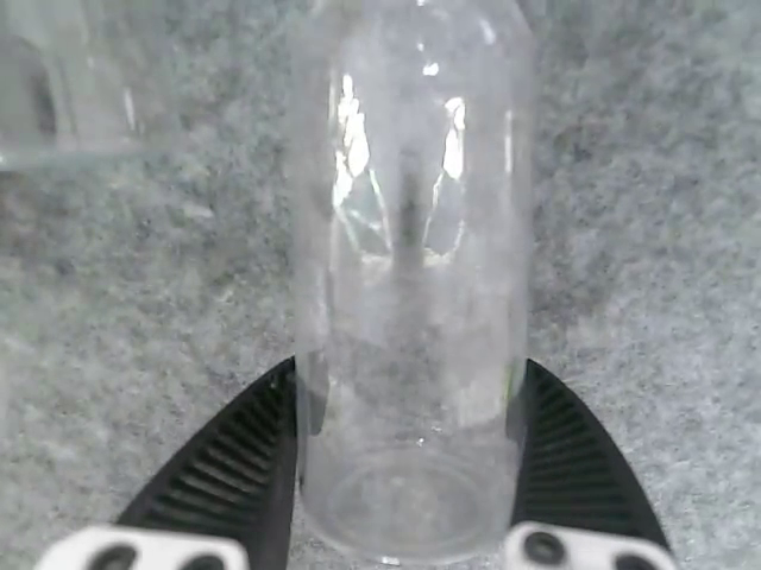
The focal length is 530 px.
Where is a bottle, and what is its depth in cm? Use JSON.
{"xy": [410, 112], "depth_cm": 10.9}
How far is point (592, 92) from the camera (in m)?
0.118
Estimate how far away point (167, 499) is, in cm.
8.4
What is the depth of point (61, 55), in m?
0.109
